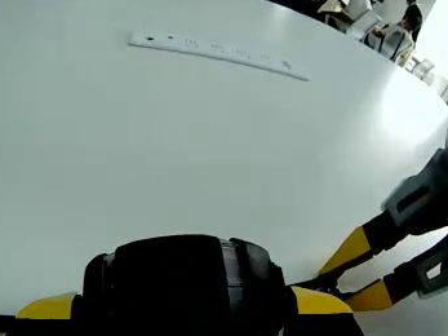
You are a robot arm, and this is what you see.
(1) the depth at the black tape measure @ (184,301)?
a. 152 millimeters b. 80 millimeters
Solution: b
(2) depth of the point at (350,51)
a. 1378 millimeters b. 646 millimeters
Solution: b
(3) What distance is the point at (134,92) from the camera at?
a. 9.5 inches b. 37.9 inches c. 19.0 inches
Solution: a
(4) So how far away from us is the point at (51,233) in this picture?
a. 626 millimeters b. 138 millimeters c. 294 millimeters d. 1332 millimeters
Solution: b
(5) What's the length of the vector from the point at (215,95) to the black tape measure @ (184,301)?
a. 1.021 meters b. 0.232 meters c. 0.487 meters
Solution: b
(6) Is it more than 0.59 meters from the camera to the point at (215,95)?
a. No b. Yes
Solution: a
